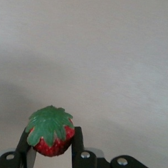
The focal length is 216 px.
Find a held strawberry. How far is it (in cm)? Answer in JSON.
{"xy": [50, 132], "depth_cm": 13.6}
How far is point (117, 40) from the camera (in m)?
0.24
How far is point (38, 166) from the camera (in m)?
0.24
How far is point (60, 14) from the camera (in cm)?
24.7
